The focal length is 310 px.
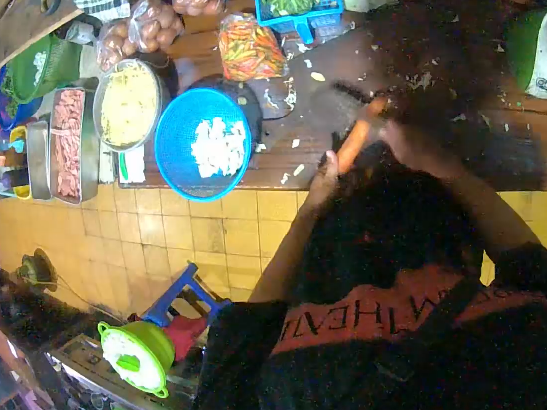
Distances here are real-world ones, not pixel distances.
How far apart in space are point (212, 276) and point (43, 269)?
180.9 centimetres

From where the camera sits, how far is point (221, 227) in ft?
5.179

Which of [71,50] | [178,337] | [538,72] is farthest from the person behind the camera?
[178,337]

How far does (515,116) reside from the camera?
1.617ft

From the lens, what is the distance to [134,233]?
1.760 metres

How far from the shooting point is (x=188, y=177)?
68.5cm

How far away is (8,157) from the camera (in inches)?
33.94

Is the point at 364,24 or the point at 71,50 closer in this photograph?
the point at 364,24

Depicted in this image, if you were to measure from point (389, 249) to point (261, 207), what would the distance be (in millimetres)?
1115

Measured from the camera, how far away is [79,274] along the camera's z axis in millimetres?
2113

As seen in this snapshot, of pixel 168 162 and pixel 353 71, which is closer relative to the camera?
pixel 353 71

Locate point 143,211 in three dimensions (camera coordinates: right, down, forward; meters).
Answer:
(-0.782, 0.044, 1.726)

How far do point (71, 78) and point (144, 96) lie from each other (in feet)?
1.293

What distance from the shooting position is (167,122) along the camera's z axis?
2.030 feet

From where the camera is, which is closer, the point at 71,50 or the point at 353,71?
the point at 353,71

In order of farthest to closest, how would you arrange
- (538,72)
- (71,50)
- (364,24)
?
(71,50) → (364,24) → (538,72)

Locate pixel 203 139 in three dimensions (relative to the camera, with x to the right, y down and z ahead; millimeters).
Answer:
(-165, -153, 696)

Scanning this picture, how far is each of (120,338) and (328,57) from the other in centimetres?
124.9

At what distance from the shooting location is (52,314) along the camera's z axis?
1.807 meters

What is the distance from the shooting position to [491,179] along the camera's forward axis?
20.12 inches

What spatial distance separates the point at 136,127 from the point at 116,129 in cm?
6.7

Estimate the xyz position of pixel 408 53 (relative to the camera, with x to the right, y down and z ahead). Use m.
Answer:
(0.281, -0.312, 0.534)

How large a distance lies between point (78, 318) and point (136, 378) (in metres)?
1.159
